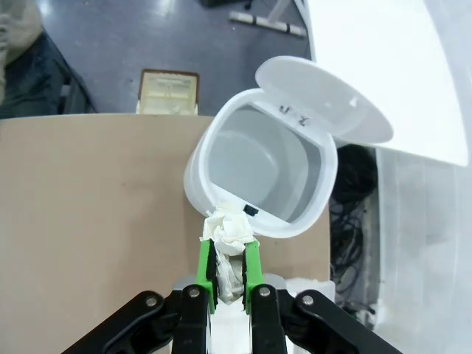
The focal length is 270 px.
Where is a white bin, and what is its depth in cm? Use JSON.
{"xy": [264, 158], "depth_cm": 37.8}
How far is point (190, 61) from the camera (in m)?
1.299
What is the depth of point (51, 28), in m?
1.061
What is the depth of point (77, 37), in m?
1.111
